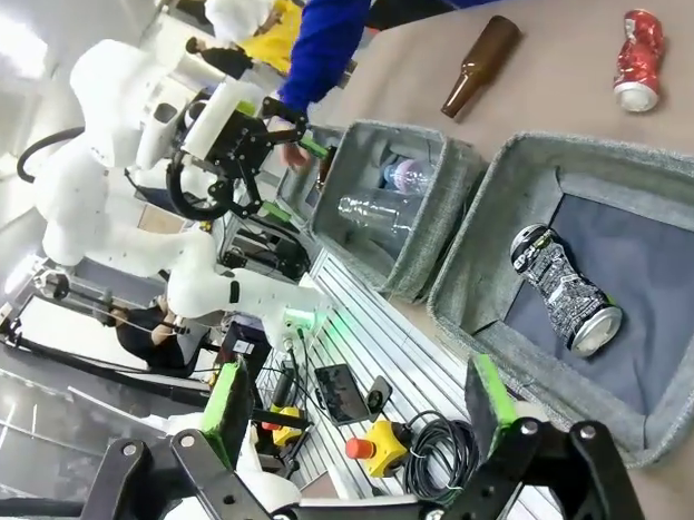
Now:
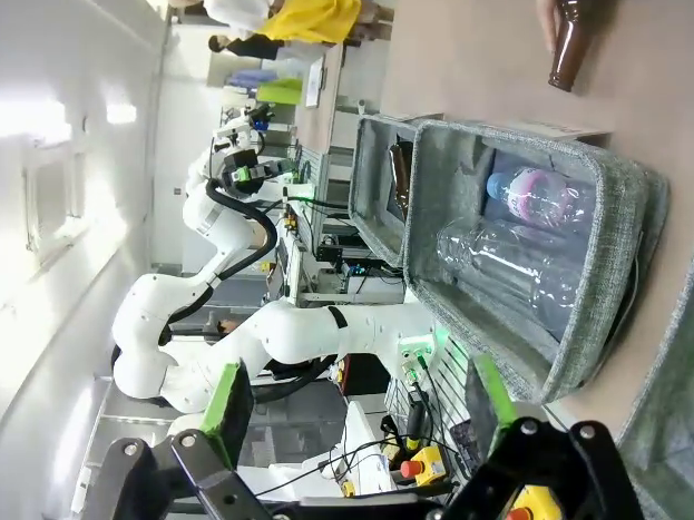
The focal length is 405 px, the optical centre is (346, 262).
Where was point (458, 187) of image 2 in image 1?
[365, 175]
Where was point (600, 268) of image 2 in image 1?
[438, 200]
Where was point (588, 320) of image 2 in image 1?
[426, 232]
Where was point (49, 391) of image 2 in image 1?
out of view
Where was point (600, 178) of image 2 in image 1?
[445, 143]
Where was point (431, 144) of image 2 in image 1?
[355, 138]
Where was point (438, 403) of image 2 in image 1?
[306, 375]
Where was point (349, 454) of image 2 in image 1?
hidden
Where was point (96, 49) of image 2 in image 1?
[92, 7]
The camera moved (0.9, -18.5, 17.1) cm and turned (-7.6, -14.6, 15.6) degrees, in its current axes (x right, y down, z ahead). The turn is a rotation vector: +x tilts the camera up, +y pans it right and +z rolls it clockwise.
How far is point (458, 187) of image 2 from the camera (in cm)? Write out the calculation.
Match in image 1: (365, 175)
Lens distortion: small
Corrected for the turn = (365, 175) rotated by (7.6, 14.6, -15.6) degrees = (439, 96)
Shift in y = 96 − 187 = -91 px
Pixels from centre = 96 − 262 = -166 px
Depth = (focal length × move down − pixels from centre × move ahead) / shift = (405 × (-18.5) − (-166) × 17.1) / (-91) = (-7492.5 − (-2838.6)) / (-91) = -4653.9 / (-91) = 51.1 cm
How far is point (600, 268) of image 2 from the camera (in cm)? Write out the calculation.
Match in image 1: (438, 200)
Lens distortion: too large to triangulate
Depth by eye ≈ 25.3 cm
